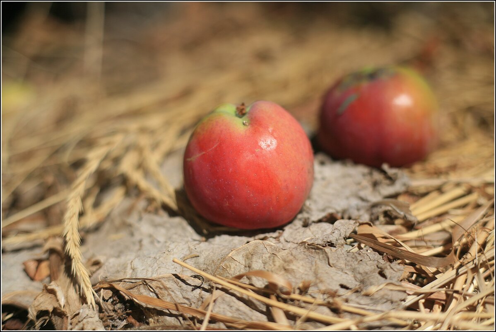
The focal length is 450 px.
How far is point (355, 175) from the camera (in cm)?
25.5
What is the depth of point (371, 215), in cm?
22.8
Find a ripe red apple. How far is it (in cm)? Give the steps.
Location: (248, 166)
Edge pixels: (184, 180), (312, 151)
Size in the image = √((312 - 184)² + (180 - 151)²) = 131 px
True size ≈ 6.0 cm
Distance = focal length · true size / size in the image = 450 · 6.0 / 131 = 20.6 cm
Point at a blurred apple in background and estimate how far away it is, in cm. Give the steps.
Location: (379, 117)
Edge pixels: (320, 123), (437, 112)
Size in the image = √((437 - 320)² + (123 - 112)²) = 118 px
True size ≈ 6.6 cm
Distance = focal length · true size / size in the image = 450 · 6.6 / 118 = 25.2 cm
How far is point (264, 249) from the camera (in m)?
0.202
